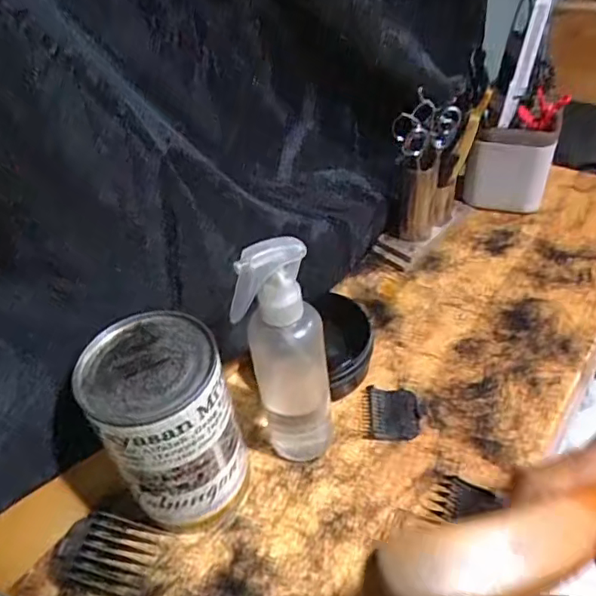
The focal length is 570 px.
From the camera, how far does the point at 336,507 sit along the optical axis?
16.21 inches

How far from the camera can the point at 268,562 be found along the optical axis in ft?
1.271

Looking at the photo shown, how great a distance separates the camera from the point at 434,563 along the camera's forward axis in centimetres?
24.2

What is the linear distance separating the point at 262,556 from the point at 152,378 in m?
0.153

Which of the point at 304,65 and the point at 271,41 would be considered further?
the point at 304,65

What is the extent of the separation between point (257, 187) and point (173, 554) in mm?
278

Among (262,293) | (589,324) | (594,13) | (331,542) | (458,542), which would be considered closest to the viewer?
(458,542)

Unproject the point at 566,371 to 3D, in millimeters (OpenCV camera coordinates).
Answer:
(229, 63, 483)

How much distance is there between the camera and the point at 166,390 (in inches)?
13.10

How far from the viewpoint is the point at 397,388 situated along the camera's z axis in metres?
0.483

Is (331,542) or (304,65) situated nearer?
(331,542)

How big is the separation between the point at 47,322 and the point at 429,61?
460 millimetres

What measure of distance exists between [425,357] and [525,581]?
0.918 ft

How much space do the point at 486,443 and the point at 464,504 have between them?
0.200 ft

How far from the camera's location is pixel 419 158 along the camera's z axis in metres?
0.544

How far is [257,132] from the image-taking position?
43.9 centimetres

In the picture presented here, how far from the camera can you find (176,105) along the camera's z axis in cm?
36.8

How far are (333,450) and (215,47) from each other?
30.9 centimetres

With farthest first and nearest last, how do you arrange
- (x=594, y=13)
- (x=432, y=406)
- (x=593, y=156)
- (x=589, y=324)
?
(x=593, y=156)
(x=594, y=13)
(x=589, y=324)
(x=432, y=406)

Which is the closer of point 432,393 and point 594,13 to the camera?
point 432,393

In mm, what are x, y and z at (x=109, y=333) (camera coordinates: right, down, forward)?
(-120, 23, 362)

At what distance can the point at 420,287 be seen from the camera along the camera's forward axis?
0.572 metres

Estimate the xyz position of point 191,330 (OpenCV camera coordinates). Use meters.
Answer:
(-0.068, 0.021, 0.363)
